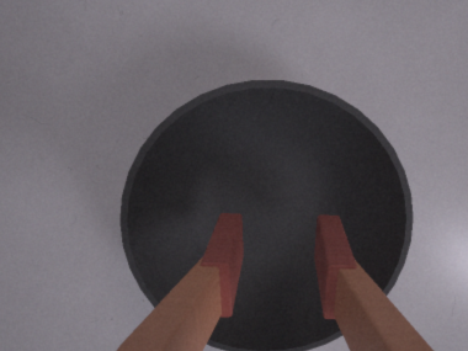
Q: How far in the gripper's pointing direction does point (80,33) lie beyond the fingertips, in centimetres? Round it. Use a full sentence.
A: Counting only the direction the gripper points, point (80,33) is ahead of the jaw tips by 4 cm.
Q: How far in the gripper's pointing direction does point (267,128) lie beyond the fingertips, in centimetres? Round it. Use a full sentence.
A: Counting only the direction the gripper points, point (267,128) is ahead of the jaw tips by 3 cm.
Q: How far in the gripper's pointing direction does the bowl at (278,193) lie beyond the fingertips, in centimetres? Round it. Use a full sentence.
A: Counting only the direction the gripper points, the bowl is ahead of the jaw tips by 3 cm.
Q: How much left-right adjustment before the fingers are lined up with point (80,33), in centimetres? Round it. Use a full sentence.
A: Lining my fingers up with point (80,33) takes a sideways move of 9 cm left.
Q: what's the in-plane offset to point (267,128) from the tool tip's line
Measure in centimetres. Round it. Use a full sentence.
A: For the TCP to aim directly at point (267,128), the required in-plane correction is 1 cm left and 4 cm up.
